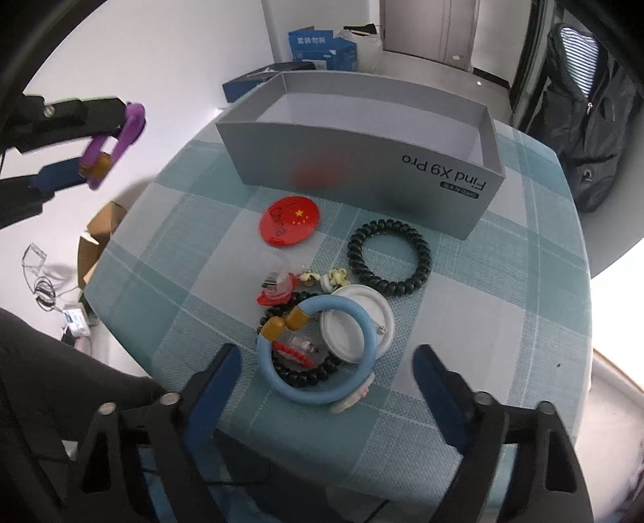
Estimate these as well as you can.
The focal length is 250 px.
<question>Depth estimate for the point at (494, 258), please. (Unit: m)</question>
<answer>0.144 m.</answer>
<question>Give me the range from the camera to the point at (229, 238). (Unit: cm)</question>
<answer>16.8 cm.</answer>
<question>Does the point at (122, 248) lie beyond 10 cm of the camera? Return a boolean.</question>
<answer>True</answer>
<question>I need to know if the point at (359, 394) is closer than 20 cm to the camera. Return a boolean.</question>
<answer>True</answer>
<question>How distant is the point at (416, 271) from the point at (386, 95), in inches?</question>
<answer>5.9 in.</answer>
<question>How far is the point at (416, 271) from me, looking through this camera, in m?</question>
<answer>0.140 m.</answer>
